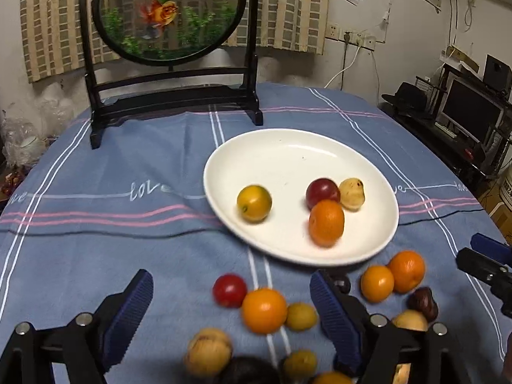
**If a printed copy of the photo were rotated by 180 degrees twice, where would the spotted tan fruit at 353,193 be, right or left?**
Right

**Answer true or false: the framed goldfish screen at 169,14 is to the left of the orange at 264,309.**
True

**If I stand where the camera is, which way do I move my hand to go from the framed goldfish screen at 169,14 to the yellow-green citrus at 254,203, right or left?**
Right

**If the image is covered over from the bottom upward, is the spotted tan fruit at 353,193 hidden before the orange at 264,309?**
No

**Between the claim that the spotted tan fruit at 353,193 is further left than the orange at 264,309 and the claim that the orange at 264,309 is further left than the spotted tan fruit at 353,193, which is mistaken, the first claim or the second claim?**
The first claim

